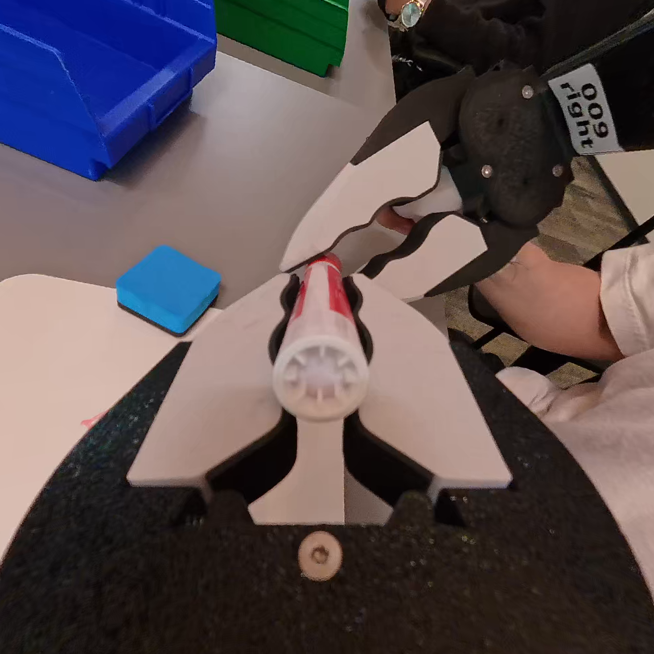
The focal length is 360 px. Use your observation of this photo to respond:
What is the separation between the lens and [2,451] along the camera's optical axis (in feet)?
0.60

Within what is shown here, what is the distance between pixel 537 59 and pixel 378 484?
963mm

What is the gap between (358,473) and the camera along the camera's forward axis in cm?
7.7

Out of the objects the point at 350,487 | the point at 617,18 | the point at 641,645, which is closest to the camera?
the point at 641,645

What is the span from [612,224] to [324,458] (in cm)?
304.7

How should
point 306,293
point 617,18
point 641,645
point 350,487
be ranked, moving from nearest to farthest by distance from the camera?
point 641,645 < point 306,293 < point 350,487 < point 617,18

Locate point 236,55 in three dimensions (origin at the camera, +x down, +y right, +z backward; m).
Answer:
(-0.416, -0.139, -0.527)

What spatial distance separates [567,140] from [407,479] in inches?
7.45

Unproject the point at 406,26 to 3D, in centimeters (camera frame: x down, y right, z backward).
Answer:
(-63.9, 16.9, -73.4)

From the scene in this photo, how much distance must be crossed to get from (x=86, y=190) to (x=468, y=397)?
317 millimetres

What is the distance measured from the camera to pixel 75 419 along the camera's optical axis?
0.653 feet

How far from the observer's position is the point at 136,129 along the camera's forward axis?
0.27 metres

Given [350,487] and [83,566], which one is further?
[350,487]

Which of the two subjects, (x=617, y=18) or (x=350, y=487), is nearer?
(x=350, y=487)

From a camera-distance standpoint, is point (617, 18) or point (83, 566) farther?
point (617, 18)

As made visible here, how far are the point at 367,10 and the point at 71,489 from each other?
1.12 metres

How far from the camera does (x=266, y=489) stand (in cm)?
7.6

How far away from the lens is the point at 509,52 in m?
0.71

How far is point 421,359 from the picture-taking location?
89 mm

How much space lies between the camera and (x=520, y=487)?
0.06 m

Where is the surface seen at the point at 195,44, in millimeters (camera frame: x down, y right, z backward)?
(-274, -128, -334)

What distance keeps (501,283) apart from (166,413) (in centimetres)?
35.8

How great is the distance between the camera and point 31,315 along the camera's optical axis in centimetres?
21.6
